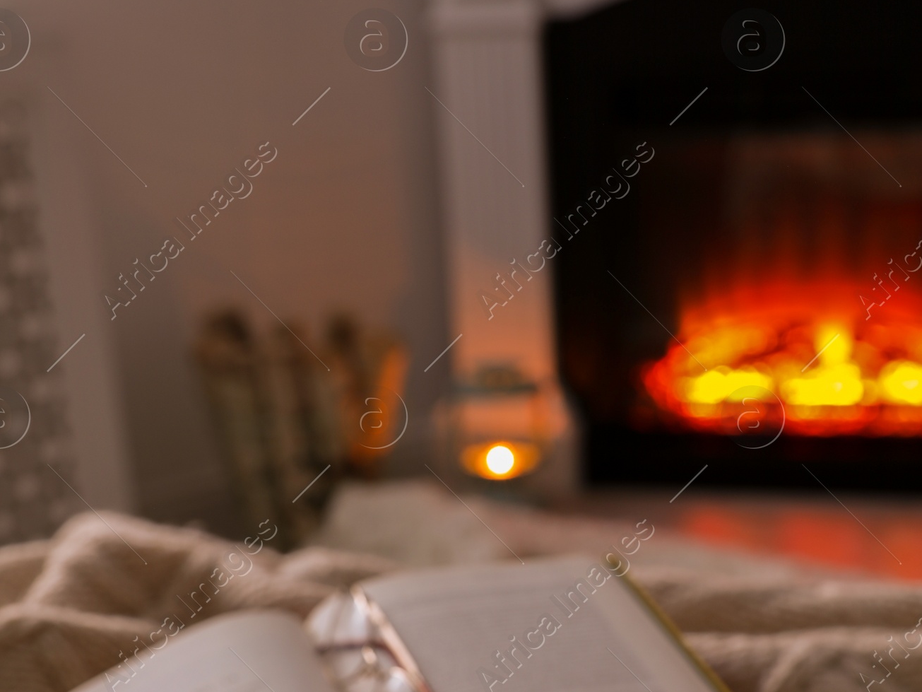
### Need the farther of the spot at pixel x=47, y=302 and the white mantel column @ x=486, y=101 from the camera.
white mantel column @ x=486, y=101

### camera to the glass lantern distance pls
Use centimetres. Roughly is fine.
221

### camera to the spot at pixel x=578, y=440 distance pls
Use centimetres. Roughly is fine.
233

